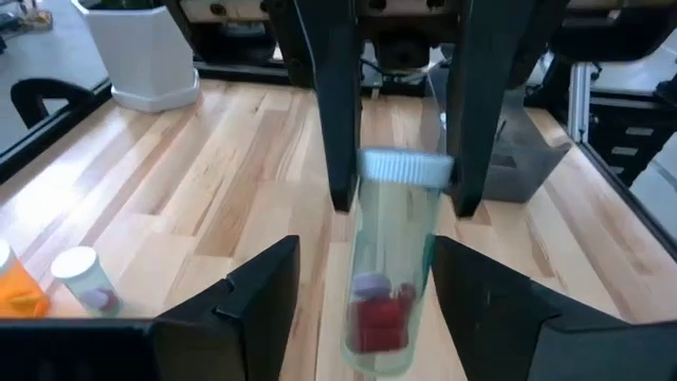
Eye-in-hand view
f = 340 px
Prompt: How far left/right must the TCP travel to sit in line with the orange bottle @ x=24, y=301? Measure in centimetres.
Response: Left: 25.0 centimetres.

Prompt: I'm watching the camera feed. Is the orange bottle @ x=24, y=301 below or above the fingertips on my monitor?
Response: Below.

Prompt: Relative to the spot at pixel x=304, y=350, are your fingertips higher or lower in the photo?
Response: Higher.

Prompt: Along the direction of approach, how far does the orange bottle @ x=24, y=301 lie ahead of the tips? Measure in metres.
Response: 0.116 metres.

